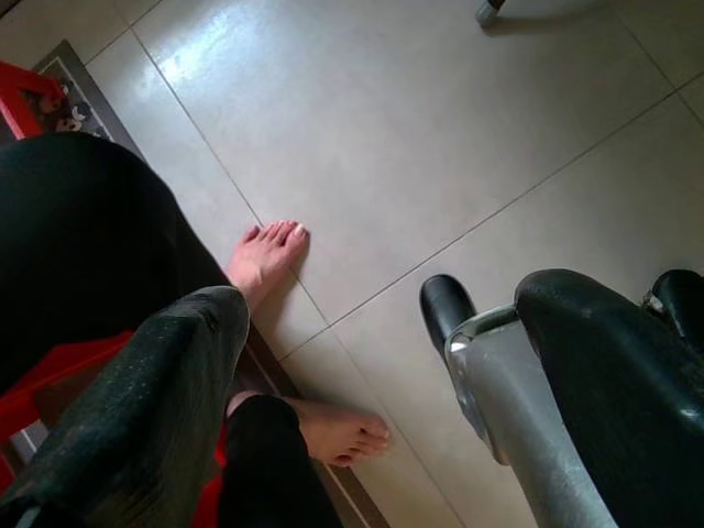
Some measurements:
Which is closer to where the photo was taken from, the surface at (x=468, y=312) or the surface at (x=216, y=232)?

The surface at (x=468, y=312)

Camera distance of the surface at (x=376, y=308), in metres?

0.685 m

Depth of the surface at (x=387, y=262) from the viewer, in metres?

0.680 m

